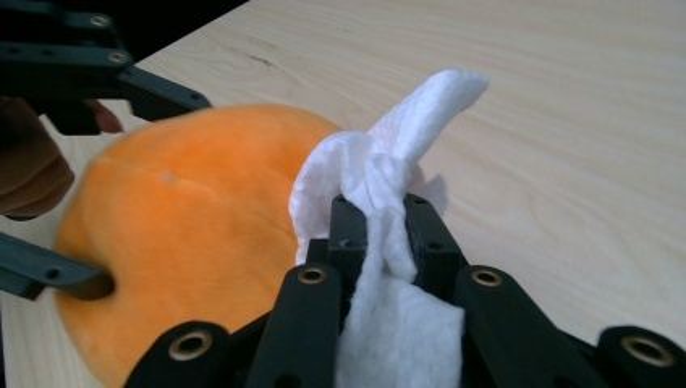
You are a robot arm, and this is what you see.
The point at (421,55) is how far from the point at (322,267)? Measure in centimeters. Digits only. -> 25.9
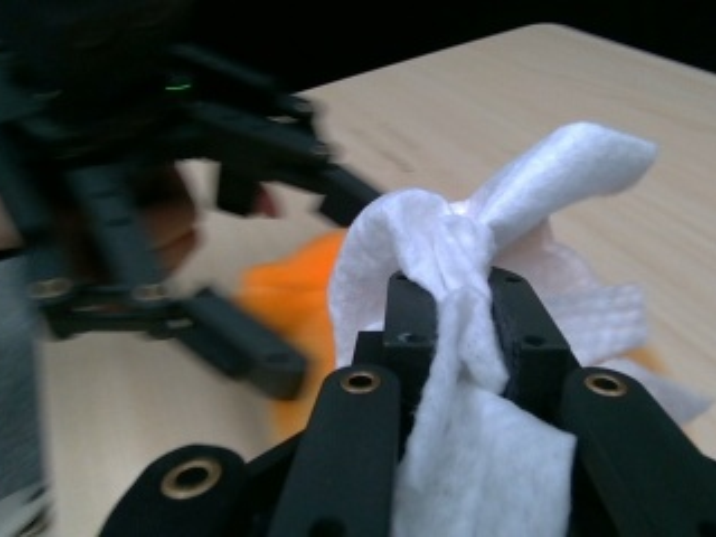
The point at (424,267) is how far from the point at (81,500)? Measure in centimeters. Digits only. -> 20.1
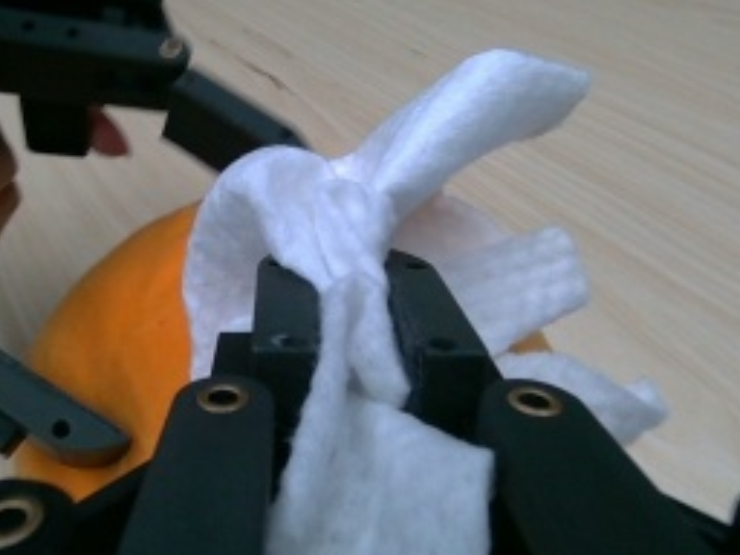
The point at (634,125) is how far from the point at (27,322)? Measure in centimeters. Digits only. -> 29.2
